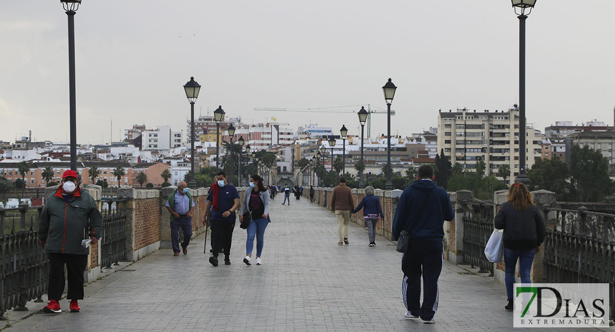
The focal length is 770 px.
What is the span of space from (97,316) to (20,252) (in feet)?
3.83

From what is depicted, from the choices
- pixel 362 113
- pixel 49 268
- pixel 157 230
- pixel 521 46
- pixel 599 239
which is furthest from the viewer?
pixel 362 113

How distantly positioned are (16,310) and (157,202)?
30.3 feet

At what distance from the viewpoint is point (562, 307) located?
9643 millimetres

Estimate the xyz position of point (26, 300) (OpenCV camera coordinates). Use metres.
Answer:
(-3.38, 1.62, 9.29)

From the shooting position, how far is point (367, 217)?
2086 cm

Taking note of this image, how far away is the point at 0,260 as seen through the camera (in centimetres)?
832

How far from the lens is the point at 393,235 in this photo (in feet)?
28.9

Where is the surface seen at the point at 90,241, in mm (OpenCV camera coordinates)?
(-2616, 907, 9326)

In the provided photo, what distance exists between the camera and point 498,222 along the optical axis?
9137 mm

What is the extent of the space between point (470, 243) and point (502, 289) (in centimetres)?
315

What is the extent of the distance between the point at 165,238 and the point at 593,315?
493 inches

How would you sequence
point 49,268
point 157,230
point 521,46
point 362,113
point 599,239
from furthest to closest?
point 362,113
point 157,230
point 521,46
point 49,268
point 599,239

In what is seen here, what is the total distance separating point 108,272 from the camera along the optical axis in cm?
1351

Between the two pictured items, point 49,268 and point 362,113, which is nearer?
point 49,268

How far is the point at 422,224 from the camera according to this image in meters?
8.65

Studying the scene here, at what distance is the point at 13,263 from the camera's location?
880cm

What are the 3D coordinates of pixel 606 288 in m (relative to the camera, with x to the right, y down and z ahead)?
(3.26, 1.34, 8.45)

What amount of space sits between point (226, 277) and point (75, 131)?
11.4 feet

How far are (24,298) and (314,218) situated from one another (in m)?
28.6

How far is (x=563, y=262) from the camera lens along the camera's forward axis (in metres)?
9.89

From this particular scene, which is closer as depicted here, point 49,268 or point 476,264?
point 49,268

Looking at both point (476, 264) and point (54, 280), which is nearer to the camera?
point (54, 280)
